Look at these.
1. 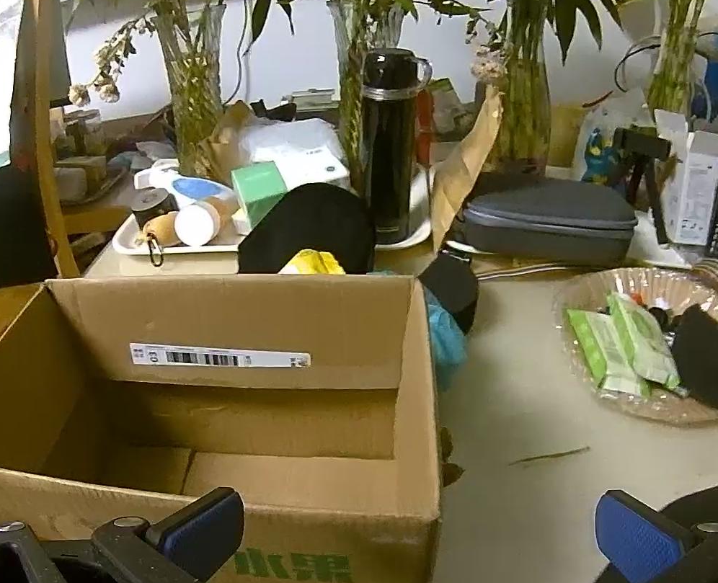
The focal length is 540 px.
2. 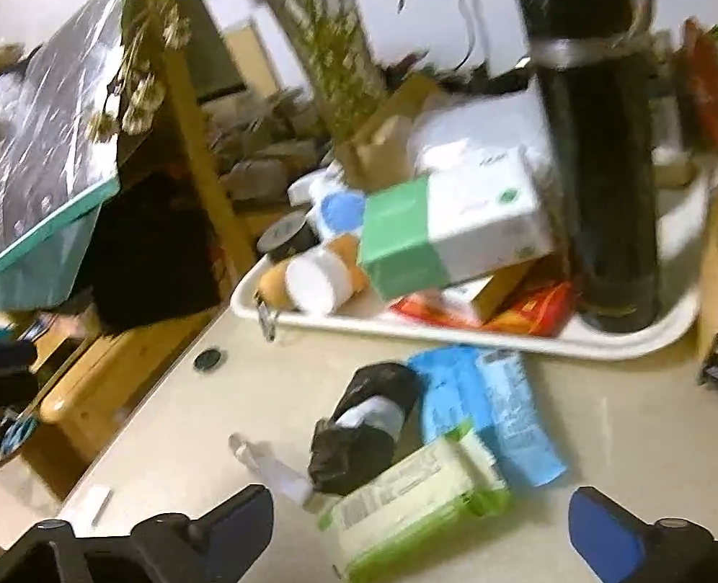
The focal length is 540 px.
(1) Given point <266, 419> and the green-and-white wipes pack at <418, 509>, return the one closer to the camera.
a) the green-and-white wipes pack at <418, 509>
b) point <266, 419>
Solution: a
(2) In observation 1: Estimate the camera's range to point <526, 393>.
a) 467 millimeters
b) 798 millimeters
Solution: a
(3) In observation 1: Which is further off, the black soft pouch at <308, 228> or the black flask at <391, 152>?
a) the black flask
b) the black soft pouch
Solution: a
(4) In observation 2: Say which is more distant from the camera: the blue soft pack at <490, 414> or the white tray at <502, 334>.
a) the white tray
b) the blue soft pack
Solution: a
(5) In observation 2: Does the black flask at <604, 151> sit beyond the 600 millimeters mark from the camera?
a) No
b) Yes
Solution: a
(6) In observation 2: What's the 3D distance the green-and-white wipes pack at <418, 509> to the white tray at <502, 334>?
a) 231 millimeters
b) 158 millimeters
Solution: b
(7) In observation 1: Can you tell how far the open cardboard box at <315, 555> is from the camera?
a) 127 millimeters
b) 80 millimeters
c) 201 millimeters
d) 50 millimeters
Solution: c
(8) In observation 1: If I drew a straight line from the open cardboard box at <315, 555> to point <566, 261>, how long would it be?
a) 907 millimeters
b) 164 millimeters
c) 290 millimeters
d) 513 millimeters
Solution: d
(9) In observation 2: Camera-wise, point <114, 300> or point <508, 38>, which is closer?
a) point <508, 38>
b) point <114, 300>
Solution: b
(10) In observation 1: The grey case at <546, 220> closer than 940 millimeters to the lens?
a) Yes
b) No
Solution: a
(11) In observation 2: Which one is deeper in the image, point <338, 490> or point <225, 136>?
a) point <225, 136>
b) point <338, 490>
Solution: a
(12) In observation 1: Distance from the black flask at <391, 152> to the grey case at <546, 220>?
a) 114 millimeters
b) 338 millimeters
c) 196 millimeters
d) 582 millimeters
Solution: c
